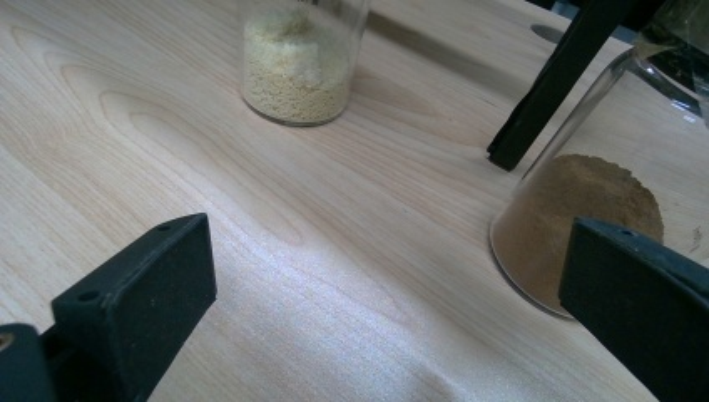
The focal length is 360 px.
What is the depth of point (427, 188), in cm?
17.3
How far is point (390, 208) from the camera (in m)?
0.159
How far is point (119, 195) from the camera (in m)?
0.135
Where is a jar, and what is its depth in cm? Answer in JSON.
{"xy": [301, 36], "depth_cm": 15.3}
